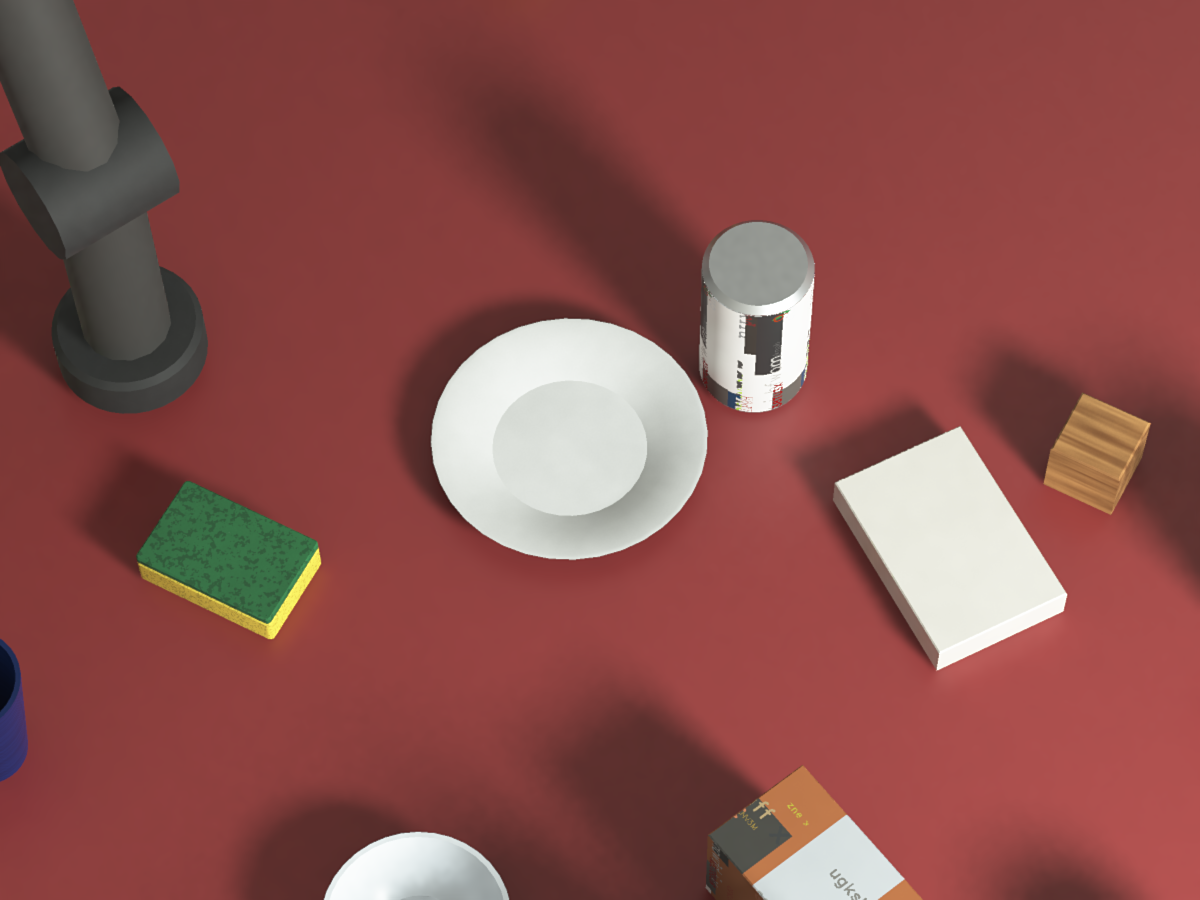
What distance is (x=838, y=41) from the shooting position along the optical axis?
2292mm

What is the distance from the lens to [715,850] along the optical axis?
1.944m

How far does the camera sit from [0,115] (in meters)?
2.271

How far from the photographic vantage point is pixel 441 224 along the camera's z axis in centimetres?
222.7

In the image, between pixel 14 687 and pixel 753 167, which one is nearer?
pixel 14 687

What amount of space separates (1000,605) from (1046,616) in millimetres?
35

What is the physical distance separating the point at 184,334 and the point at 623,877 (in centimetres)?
43.4

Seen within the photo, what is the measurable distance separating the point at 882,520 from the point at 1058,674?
0.137m

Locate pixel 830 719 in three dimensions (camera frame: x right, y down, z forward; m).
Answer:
(0.134, 0.157, 2.057)

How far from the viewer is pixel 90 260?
2042mm

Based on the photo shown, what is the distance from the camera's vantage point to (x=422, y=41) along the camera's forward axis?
90.40 inches

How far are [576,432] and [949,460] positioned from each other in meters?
0.227

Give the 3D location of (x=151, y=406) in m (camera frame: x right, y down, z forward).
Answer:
(-0.274, -0.027, 2.155)

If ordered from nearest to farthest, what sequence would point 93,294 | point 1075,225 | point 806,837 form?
point 806,837, point 93,294, point 1075,225

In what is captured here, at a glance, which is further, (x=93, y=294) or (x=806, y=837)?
(x=93, y=294)

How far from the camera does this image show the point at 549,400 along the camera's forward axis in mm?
2159

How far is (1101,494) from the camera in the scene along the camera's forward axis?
2.106 meters
